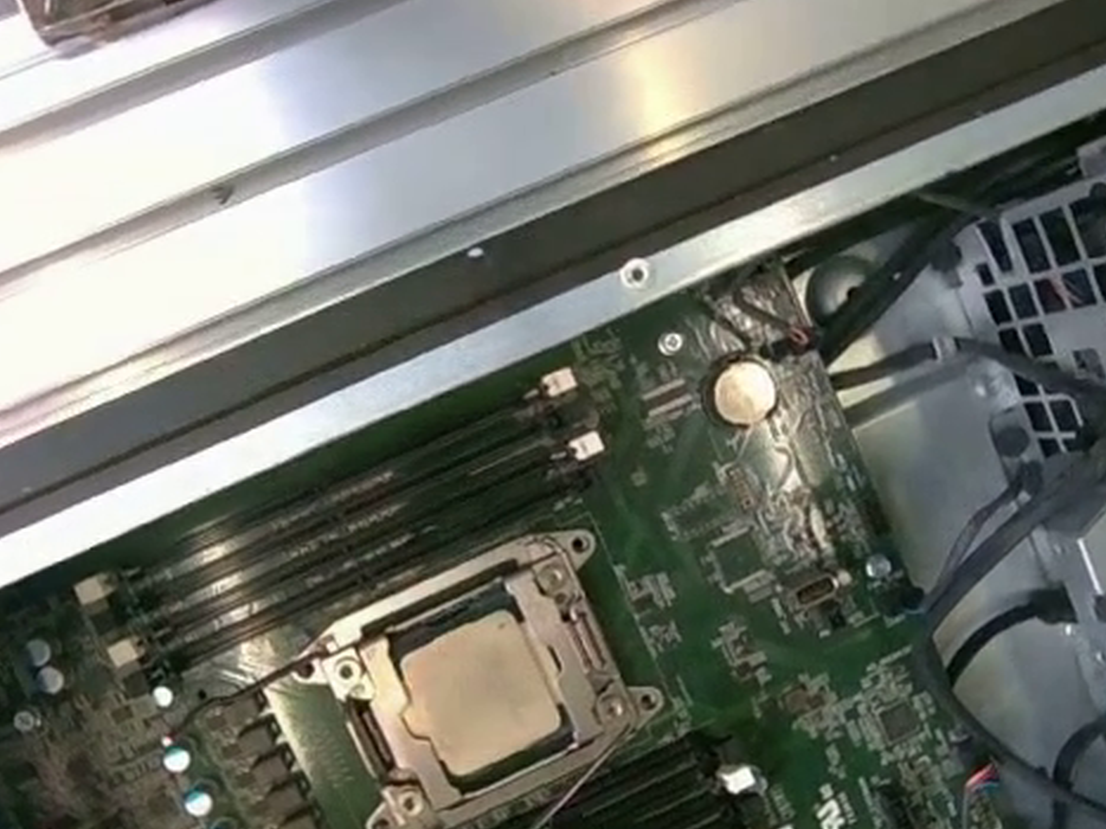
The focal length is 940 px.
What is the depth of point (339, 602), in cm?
29.0
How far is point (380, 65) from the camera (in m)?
0.31
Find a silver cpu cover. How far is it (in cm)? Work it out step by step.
Position in the image: (479, 685)
Endpoints: (355, 741), (599, 631)
Size in the image = √((599 - 355)² + (741 - 631)²) = 268 px
Real size ≈ 8.3 cm
Distance from the camera = focal length · real size / size in the image = 940 · 8.3 / 268 = 29.1 cm
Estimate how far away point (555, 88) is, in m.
0.31
